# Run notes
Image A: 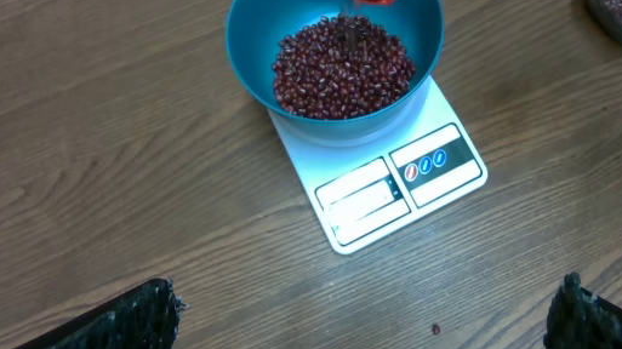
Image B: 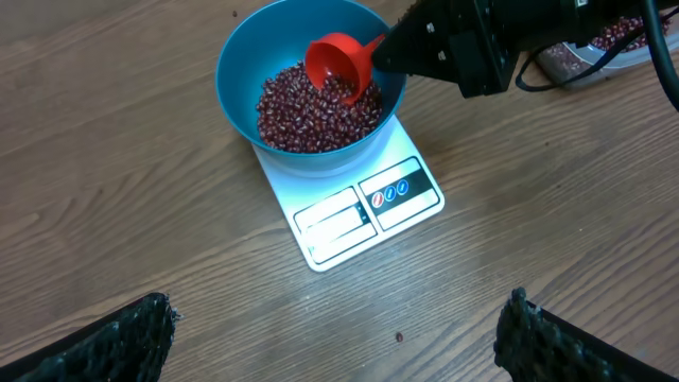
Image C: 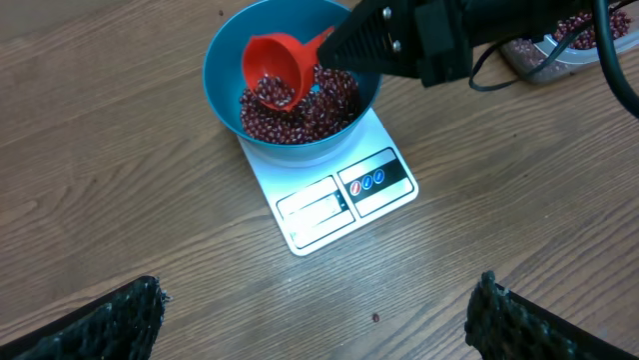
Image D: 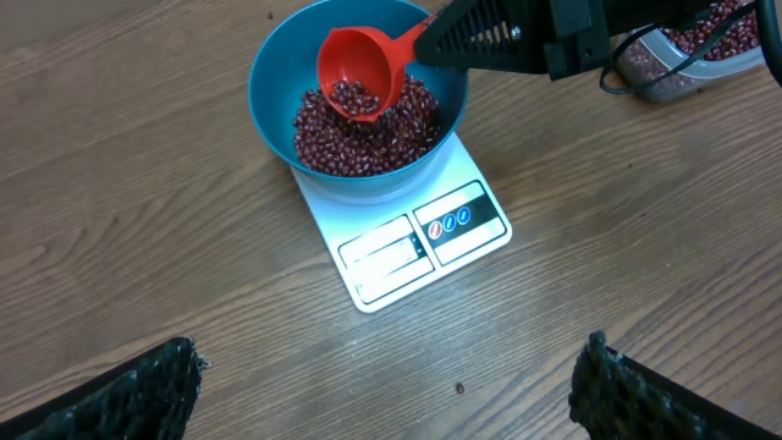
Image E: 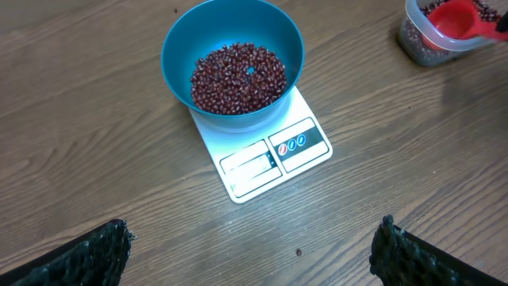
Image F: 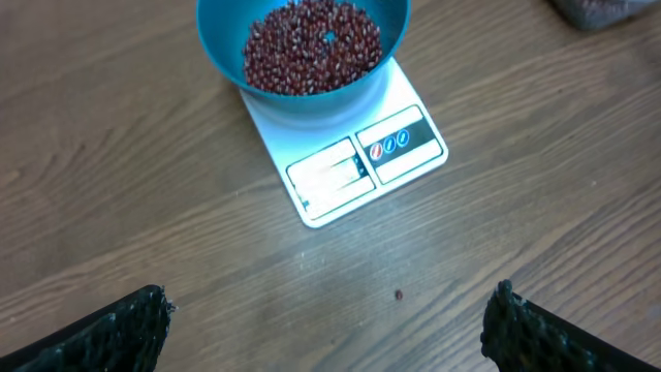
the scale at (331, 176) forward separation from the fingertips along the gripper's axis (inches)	8
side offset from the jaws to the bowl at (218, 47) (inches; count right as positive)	-4
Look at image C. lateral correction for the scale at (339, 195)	right
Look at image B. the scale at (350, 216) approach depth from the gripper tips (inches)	9
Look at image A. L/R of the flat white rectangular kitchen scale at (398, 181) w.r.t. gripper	right
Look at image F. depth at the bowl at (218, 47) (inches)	11
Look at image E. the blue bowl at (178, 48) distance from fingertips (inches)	12
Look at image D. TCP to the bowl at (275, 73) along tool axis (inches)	11
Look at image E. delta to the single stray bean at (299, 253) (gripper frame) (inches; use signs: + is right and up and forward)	[+2, -8, +6]
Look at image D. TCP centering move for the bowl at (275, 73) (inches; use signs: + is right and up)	[-4, +1]
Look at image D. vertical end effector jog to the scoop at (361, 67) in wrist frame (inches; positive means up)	+2
